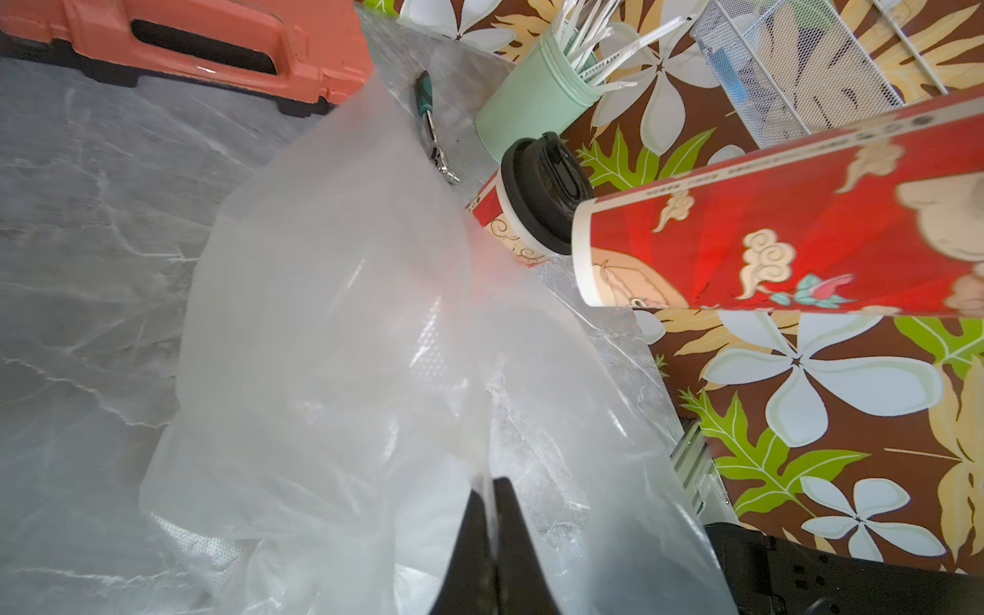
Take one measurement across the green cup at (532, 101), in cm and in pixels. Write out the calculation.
True span ≈ 15.1 cm
Opposite edges: (484, 145), (571, 66)
Span in the image = √((571 − 484)² + (145 − 66)²) = 118 px
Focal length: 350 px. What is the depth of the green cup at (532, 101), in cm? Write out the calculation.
Distance from the camera = focal length × true span ÷ span in the image = 350 × 15.1 ÷ 118 = 44.8 cm
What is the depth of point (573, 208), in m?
0.242
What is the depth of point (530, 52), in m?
0.440
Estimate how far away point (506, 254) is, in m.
0.268
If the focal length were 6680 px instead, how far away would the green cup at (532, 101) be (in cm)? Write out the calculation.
Distance from the camera = focal length × true span ÷ span in the image = 6680 × 15.1 ÷ 118 = 854.8 cm
